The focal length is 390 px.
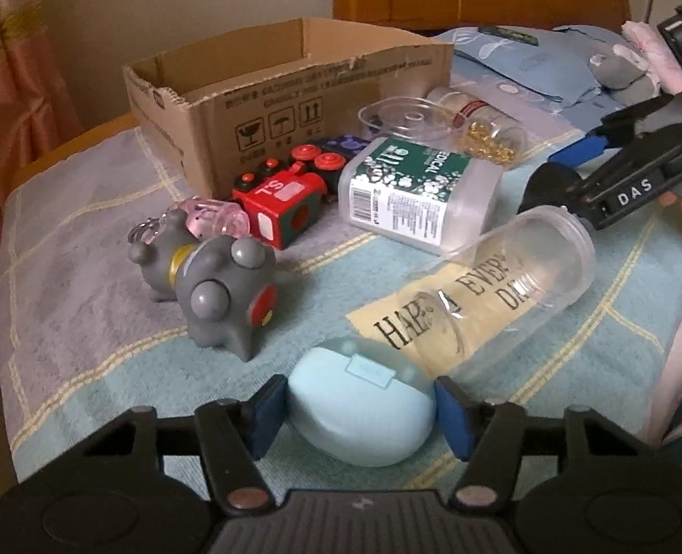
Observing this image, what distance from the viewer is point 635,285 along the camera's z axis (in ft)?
0.644

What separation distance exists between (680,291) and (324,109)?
28.2cm

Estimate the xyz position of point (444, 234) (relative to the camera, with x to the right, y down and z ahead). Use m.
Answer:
(0.053, -0.022, 0.194)

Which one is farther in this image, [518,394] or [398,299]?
[398,299]

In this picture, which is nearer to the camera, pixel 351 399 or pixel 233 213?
pixel 351 399

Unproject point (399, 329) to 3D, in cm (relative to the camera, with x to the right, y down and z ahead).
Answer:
(2.7, 2.4, 17.9)

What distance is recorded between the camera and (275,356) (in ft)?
0.560

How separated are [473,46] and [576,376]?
0.893 meters

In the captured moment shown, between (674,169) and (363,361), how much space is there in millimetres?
182

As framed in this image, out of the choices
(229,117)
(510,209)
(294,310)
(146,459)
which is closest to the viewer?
(146,459)

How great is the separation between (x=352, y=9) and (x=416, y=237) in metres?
0.829

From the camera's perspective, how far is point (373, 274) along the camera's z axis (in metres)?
0.206

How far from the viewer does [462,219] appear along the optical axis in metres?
0.186

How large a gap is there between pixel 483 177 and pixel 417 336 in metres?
0.096

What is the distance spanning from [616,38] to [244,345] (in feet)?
5.107

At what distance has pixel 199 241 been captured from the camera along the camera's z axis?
0.617ft

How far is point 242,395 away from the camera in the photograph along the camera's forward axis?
157 millimetres

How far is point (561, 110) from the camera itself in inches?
25.26

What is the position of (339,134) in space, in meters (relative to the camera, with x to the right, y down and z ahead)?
(-0.002, -0.107, 0.280)

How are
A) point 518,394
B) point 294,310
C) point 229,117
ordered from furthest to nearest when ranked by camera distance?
point 229,117 > point 294,310 > point 518,394

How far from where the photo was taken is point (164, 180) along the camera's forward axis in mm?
277

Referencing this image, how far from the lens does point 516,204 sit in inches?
9.93

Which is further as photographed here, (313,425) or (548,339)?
(548,339)
